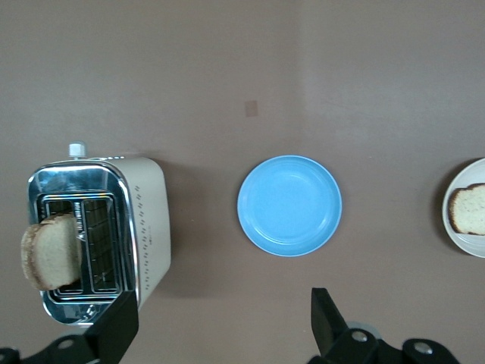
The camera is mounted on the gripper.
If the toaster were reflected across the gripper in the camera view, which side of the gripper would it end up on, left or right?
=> Right.
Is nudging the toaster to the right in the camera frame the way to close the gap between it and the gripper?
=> Yes.
